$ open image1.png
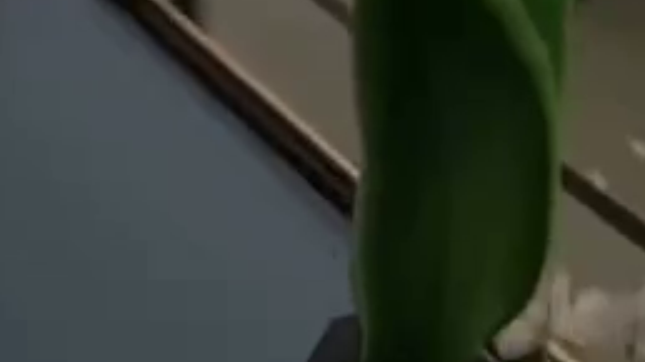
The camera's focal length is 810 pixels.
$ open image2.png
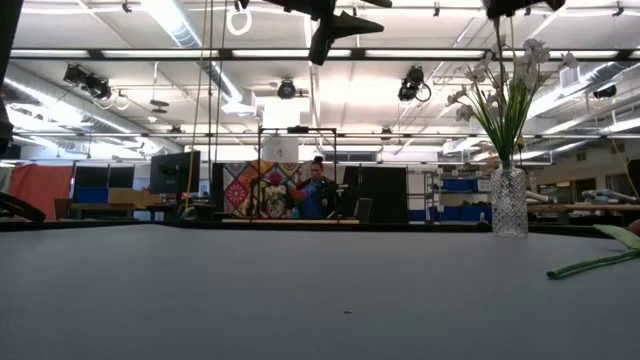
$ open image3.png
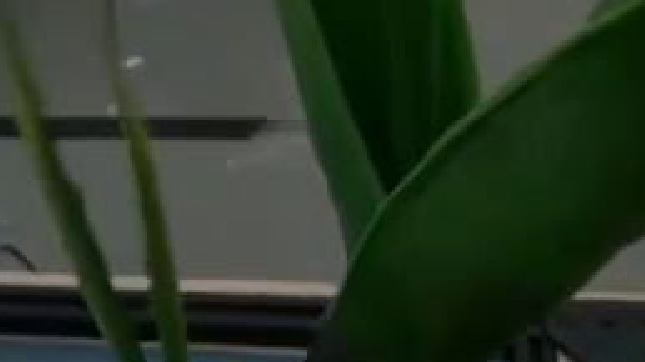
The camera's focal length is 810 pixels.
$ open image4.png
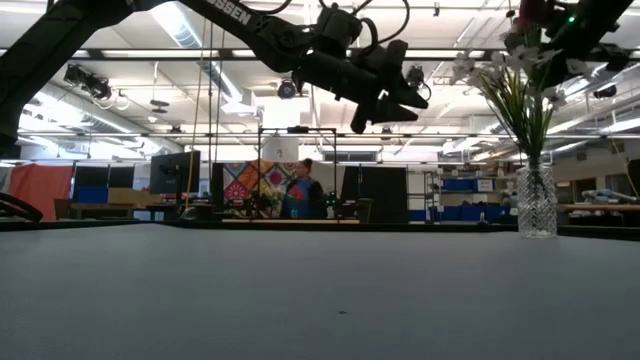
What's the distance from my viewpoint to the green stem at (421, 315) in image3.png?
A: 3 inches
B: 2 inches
A
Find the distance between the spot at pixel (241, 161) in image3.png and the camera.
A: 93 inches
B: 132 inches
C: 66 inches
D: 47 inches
C
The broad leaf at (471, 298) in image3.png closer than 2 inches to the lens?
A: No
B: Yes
A
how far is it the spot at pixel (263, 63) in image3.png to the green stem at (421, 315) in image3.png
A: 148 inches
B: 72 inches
B
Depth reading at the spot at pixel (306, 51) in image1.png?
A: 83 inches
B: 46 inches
A
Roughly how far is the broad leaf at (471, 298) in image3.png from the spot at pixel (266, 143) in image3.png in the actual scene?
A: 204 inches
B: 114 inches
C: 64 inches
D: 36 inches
C
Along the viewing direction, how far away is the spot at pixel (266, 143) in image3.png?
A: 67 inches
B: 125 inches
A
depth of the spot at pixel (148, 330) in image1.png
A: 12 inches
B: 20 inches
B
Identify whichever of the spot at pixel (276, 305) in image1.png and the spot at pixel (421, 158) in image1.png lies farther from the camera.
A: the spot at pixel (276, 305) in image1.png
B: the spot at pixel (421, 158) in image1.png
A
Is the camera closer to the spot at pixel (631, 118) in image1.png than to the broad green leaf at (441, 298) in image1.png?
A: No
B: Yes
A
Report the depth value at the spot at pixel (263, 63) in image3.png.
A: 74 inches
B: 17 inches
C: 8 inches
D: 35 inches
A
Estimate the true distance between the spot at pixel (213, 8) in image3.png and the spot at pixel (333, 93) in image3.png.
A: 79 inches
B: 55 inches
A
